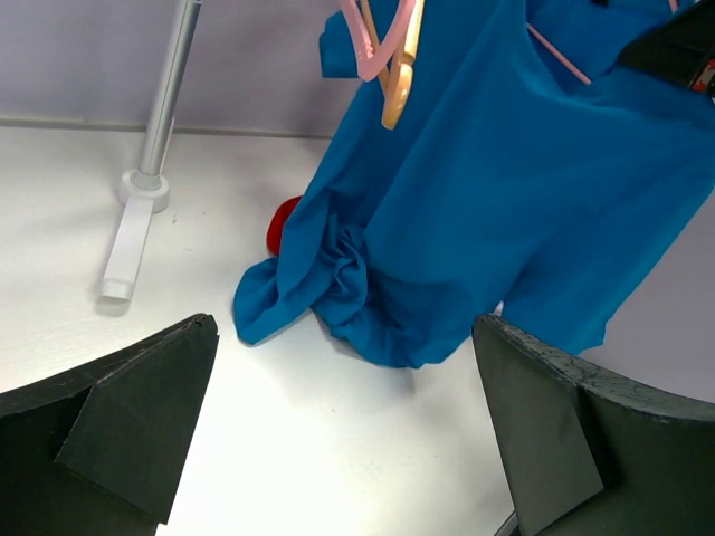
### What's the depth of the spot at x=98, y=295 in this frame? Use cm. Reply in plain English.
44.1cm or so.

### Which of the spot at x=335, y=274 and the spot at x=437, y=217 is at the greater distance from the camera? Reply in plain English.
My answer is the spot at x=335, y=274.

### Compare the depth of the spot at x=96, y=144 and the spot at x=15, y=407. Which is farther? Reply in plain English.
The spot at x=96, y=144 is further.

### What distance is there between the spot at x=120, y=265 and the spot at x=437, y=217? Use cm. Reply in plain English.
~33.6cm

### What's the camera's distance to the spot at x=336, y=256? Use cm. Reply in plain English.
Its depth is about 56.3cm.

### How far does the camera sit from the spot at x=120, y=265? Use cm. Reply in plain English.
It's roughly 45.4cm from the lens.

